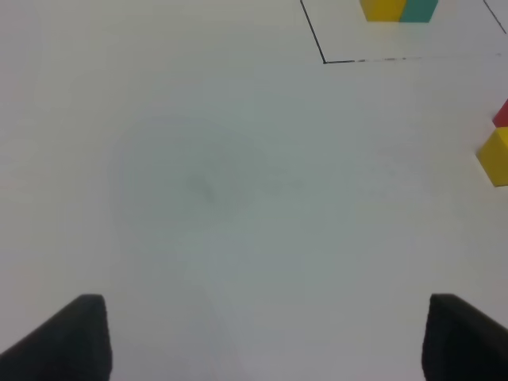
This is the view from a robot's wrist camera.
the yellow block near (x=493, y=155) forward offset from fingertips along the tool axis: 311 mm.
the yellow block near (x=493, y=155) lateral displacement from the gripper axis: 209 mm to the right.
